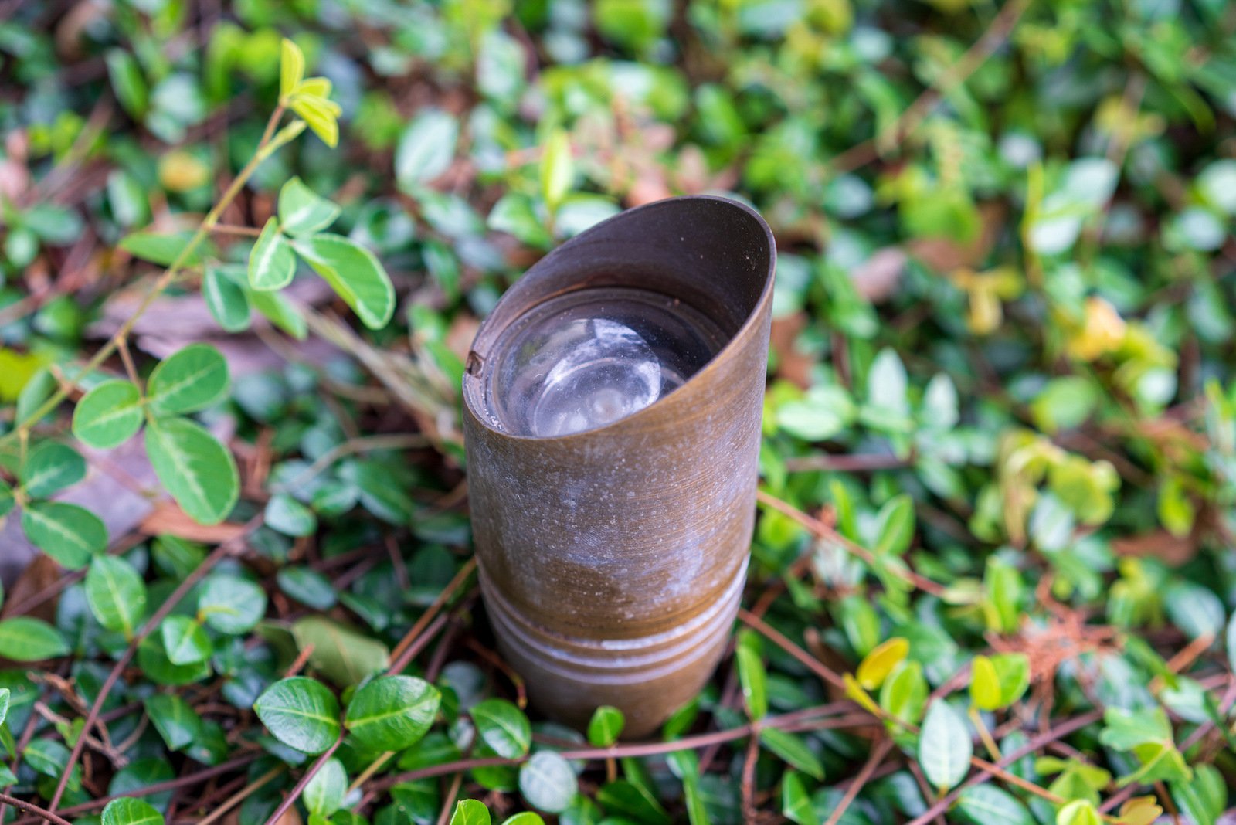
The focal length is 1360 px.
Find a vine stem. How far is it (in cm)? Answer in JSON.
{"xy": [137, 641], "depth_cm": 31.9}
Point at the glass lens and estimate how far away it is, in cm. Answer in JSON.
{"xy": [596, 360], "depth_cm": 29.3}
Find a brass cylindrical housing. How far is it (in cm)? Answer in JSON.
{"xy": [630, 482], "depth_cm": 26.3}
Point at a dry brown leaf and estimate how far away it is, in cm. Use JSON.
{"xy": [185, 525], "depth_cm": 35.0}
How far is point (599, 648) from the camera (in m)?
0.298
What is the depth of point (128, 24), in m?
0.428
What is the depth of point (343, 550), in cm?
35.0
